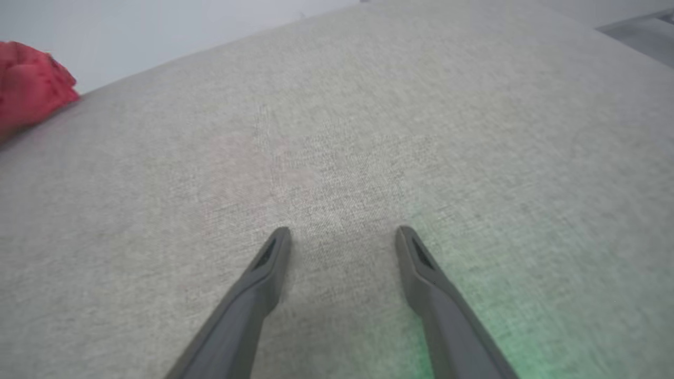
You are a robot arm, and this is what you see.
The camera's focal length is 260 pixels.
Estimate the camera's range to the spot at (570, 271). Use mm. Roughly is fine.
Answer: 90
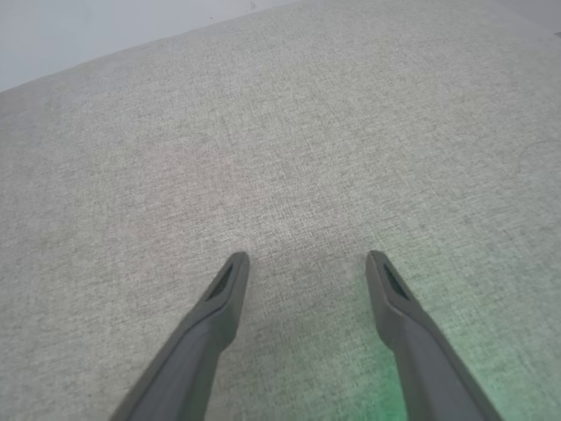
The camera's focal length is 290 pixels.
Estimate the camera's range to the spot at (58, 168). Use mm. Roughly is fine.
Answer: 167
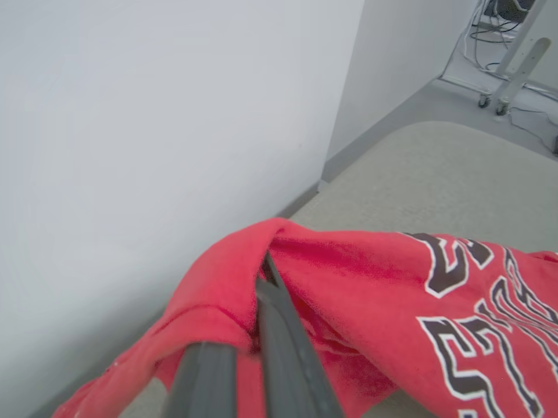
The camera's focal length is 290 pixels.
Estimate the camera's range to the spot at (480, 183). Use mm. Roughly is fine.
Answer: 380
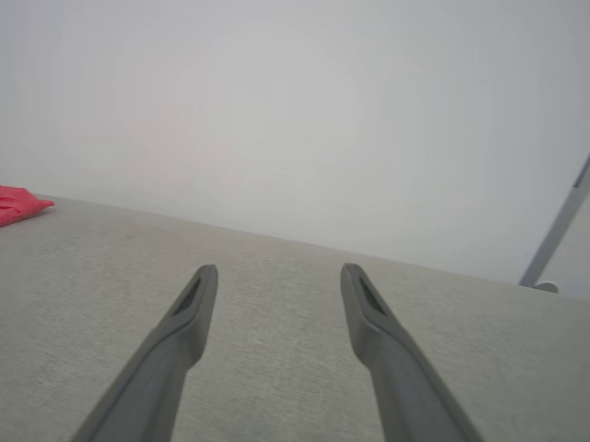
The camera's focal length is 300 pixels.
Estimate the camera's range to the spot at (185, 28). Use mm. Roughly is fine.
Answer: 443
